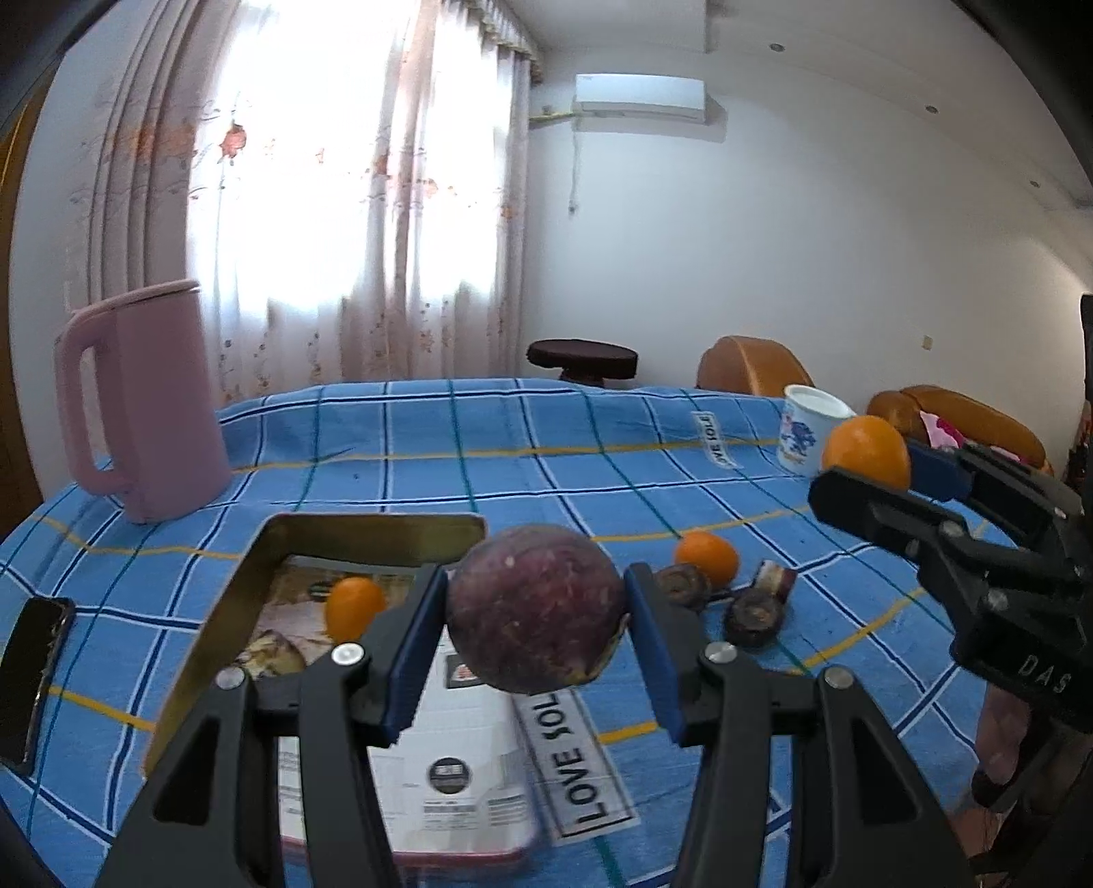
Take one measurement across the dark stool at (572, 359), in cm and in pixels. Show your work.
Actual size ≈ 57.8 cm
Endpoints: (527, 352), (636, 370)
Size in pixels = √((636 − 527)² + (370 − 352)²) = 110 px
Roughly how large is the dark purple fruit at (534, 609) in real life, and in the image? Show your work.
Actual size ≈ 4.6 cm
Endpoints: (447, 609), (626, 609)
Size in pixels = 626 − 447 = 179 px
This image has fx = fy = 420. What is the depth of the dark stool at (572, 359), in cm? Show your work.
Distance = focal length × actual size / size in pixels = 420 × 57.8 / 110 = 220.7 cm
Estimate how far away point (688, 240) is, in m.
2.123
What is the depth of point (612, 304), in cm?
242.9
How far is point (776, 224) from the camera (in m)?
1.894
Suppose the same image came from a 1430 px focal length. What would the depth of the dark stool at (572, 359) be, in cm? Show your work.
Distance = focal length × actual size / size in pixels = 1430 × 57.8 / 110 = 751.4 cm
